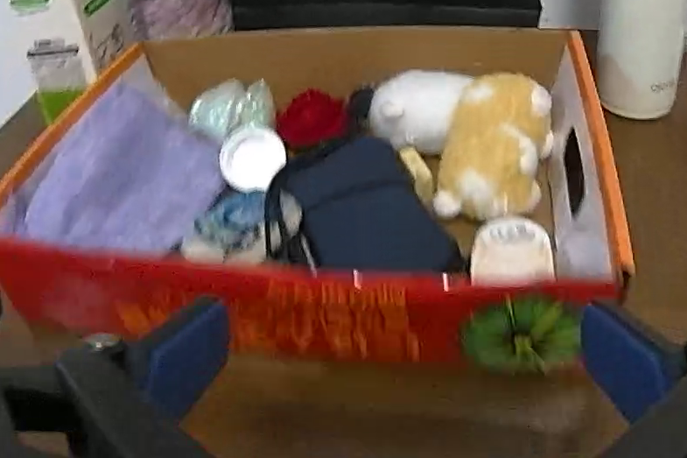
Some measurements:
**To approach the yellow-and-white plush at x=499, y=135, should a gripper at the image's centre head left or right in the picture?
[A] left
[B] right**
[B]

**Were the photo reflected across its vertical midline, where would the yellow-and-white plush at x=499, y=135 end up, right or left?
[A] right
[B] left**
[B]

